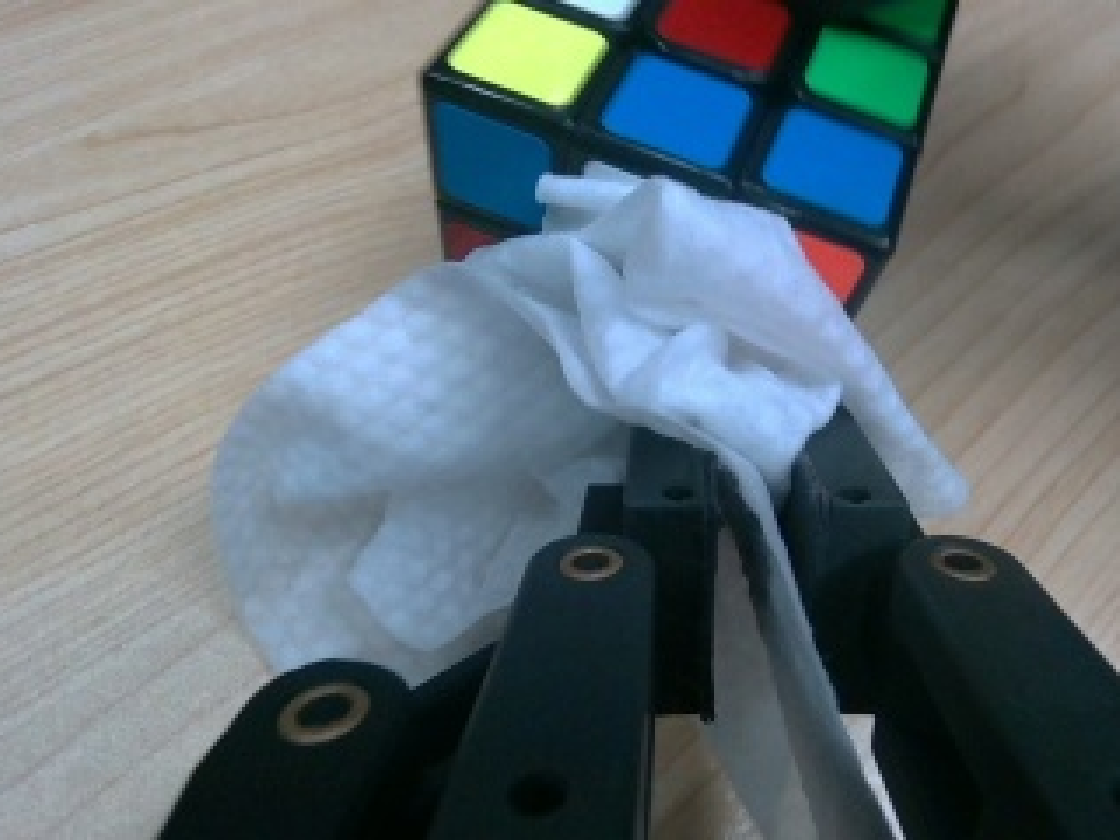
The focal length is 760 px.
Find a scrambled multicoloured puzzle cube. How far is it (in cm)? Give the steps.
Position in the image: (740, 96)
Edge pixels: (432, 154), (915, 154)
Apparent span = 915 - 432 = 483 px
True span ≈ 5.9 cm
Distance from the camera = focal length · true span / apparent span = 760 · 5.9 / 483 = 9.3 cm
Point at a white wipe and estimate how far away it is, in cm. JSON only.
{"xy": [421, 442], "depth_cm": 9.1}
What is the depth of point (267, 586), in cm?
9.4
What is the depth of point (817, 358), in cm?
8.6
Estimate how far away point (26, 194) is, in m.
0.135
